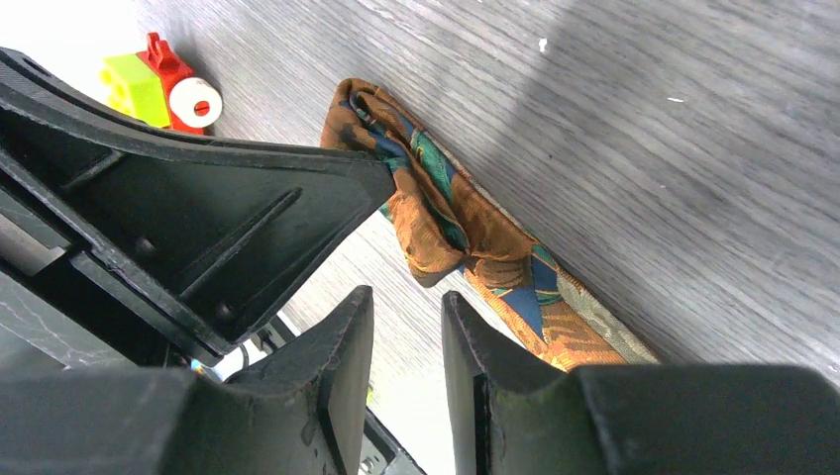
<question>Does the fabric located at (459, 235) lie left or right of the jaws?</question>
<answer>right</answer>
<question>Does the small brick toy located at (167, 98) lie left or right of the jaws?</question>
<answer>left</answer>
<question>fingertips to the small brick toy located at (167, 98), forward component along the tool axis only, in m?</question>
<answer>0.143 meters</answer>
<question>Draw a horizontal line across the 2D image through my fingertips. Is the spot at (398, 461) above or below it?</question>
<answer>below</answer>
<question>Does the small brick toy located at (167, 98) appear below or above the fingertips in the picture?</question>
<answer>above</answer>
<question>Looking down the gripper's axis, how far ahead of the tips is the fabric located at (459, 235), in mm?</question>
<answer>18 millimeters</answer>
